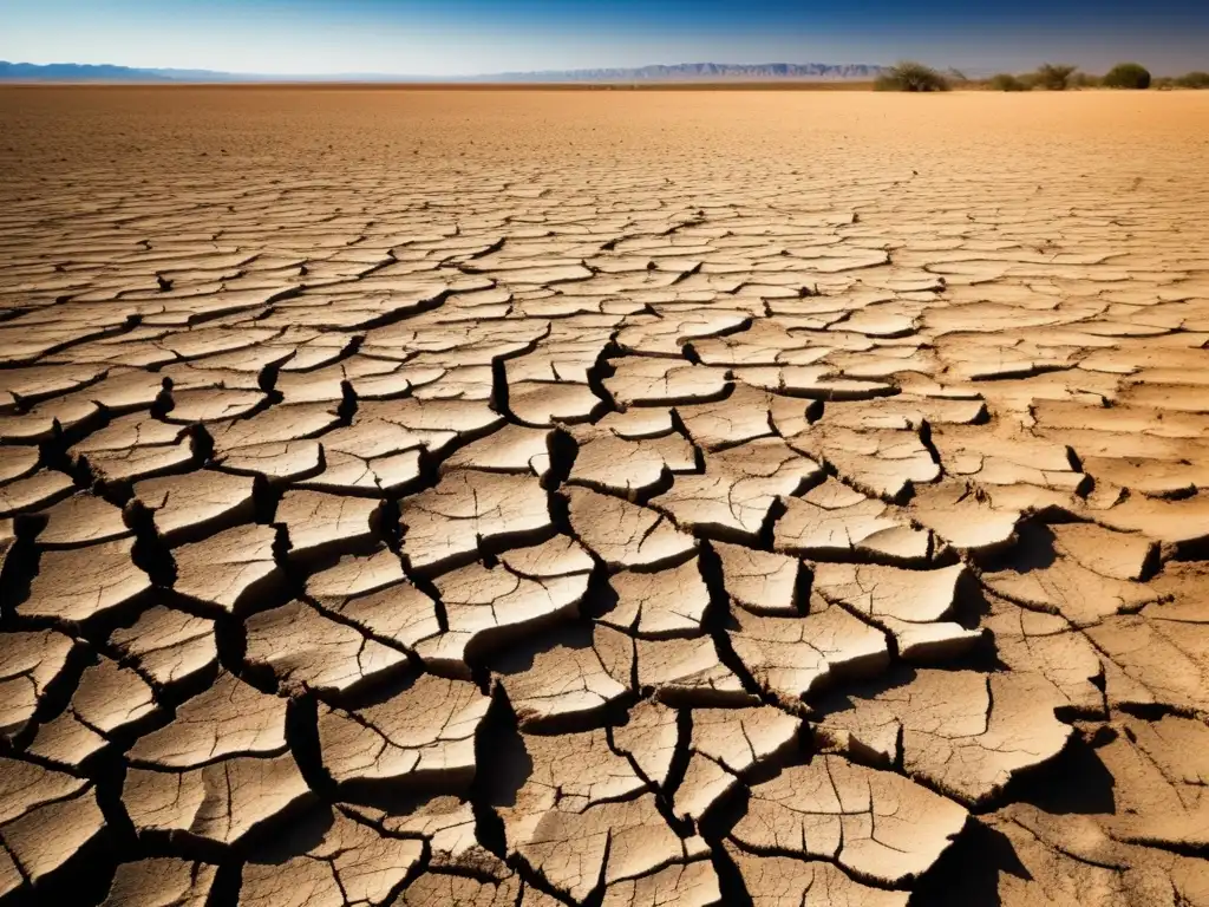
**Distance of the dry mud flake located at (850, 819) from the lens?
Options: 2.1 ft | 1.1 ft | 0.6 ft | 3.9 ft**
3.9 ft

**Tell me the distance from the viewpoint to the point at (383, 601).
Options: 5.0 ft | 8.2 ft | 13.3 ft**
5.0 ft

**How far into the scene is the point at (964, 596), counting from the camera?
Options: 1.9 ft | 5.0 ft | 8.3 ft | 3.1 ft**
5.0 ft

